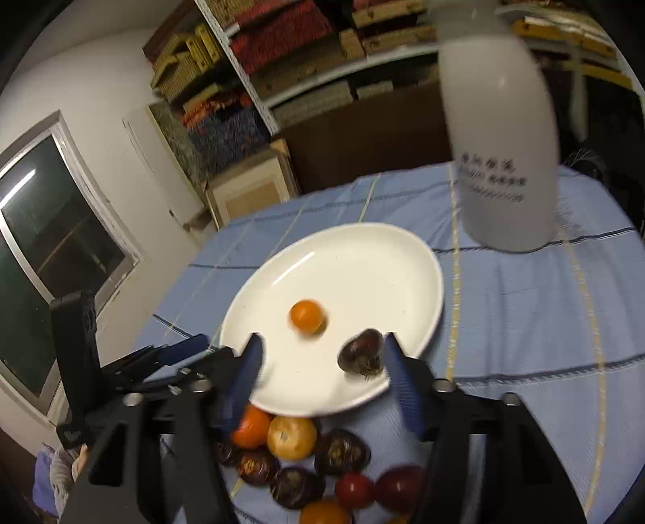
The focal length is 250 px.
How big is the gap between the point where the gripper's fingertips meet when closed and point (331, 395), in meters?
0.10

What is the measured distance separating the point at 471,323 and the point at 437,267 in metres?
0.06

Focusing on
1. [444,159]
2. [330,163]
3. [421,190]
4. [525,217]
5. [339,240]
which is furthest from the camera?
[330,163]

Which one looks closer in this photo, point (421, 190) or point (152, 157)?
point (421, 190)

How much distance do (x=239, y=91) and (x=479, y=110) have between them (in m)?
1.74

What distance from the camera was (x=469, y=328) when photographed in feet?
0.65

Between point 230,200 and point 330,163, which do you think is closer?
point 330,163

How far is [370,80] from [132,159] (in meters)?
1.30

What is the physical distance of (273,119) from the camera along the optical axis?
102.9 centimetres

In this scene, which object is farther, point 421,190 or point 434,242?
point 421,190

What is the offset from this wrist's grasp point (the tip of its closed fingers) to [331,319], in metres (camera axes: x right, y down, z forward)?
(0.007, 0.013, 0.145)

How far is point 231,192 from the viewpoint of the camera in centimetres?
129.0

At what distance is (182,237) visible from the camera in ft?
4.31

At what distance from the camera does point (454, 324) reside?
8.24 inches

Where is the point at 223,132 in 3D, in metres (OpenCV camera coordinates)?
(-0.590, -0.831, 1.194)

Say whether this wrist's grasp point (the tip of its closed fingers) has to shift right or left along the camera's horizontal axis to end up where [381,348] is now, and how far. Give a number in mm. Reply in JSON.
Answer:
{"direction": "right", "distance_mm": 43}

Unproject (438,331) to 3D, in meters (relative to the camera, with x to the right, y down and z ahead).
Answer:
(0.108, 0.054, 0.212)

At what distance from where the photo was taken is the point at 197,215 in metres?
1.39

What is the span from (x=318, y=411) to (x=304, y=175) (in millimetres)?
1135

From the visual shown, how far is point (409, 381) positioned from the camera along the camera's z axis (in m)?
0.08

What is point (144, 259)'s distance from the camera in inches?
44.04

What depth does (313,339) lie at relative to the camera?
0.865 feet

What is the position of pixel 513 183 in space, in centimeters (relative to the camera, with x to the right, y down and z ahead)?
(18.7, -9.0, 18.0)

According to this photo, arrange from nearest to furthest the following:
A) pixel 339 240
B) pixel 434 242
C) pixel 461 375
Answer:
pixel 461 375
pixel 434 242
pixel 339 240

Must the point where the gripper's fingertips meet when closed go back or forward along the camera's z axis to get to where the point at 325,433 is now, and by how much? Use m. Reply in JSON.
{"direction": "forward", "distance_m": 0.038}

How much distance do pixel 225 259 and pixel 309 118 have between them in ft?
2.62

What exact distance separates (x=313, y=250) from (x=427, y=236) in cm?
16.3
